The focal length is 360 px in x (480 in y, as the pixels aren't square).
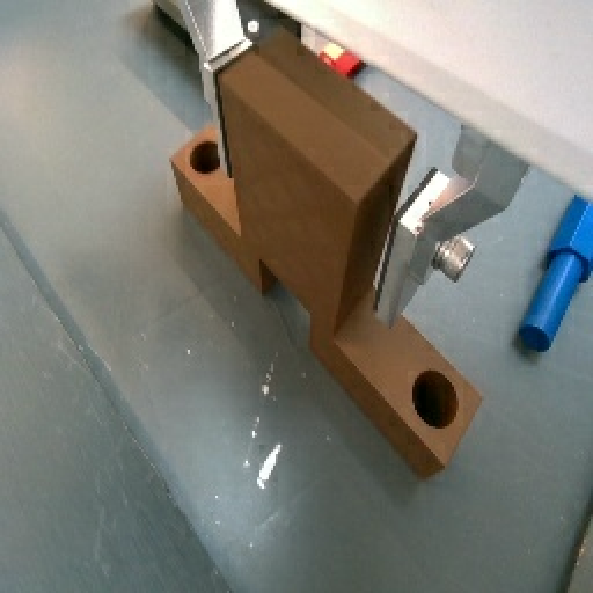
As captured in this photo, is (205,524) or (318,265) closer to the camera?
(318,265)

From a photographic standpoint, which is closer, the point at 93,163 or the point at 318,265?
the point at 318,265

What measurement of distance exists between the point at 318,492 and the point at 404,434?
45 mm

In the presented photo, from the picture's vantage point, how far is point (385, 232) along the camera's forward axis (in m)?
0.140

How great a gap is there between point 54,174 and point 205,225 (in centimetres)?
11.1

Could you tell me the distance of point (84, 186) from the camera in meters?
0.234

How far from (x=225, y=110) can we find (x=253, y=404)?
0.105 meters

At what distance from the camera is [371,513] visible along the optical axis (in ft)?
0.539

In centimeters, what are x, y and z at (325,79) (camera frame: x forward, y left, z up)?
(12.0, -1.2, 5.4)

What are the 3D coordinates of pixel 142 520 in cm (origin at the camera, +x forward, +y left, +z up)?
(14.4, 5.9, -6.7)

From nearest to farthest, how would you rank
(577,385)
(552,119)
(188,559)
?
(552,119) → (188,559) → (577,385)

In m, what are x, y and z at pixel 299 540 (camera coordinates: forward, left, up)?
(0.160, -0.004, -0.082)

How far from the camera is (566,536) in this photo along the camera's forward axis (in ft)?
0.528

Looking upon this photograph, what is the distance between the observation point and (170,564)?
0.454ft

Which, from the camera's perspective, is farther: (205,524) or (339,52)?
(339,52)

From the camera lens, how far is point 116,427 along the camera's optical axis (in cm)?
16.4

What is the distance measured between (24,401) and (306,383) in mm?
127

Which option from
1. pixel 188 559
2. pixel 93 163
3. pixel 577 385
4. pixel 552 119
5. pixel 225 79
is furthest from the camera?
pixel 93 163

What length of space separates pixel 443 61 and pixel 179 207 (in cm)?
18.8

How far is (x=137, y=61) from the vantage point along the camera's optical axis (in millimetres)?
280

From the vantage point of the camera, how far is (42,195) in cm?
23.0

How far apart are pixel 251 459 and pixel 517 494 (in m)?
0.125

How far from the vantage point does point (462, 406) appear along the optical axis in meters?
0.151
